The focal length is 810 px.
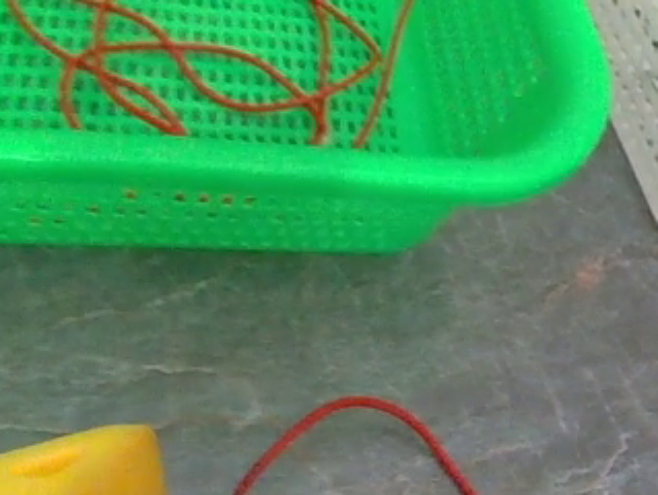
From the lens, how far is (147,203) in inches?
10.35

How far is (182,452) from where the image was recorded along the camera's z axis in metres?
0.28

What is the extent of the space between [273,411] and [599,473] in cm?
12.2

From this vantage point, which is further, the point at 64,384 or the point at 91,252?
the point at 91,252

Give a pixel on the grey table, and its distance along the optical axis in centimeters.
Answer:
(654, 326), 33.9 centimeters

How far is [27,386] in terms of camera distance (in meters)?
0.28

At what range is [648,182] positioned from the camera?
0.36 metres

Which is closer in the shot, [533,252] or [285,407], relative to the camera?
[285,407]

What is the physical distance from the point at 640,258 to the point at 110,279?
0.23 meters

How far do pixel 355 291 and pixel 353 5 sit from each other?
16.1cm

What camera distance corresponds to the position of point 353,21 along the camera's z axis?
39.5 centimetres

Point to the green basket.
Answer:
(201,192)

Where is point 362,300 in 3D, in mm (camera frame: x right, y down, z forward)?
(14, 20, 320)

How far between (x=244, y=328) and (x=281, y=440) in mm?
43

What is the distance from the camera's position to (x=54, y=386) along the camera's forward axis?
281 mm

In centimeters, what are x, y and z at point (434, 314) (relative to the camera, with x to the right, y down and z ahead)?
(4.2, 2.6, 32.3)

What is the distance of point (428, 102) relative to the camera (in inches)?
14.36

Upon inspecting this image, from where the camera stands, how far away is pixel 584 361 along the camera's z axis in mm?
324
